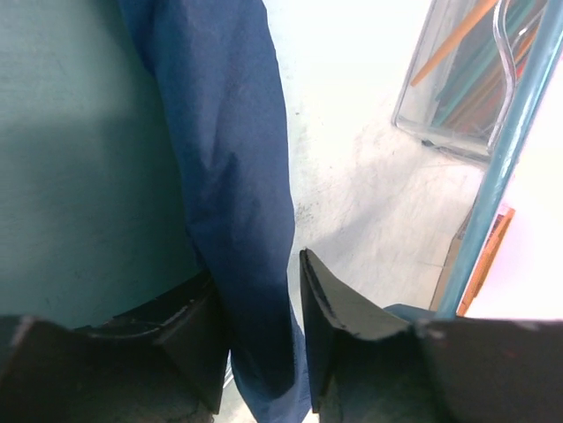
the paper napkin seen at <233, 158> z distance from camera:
9.7 centimeters
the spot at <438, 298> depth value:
67.5 centimeters
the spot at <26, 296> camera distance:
9.1 centimeters
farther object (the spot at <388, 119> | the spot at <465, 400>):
the spot at <388, 119>
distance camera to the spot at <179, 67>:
8.4 centimeters
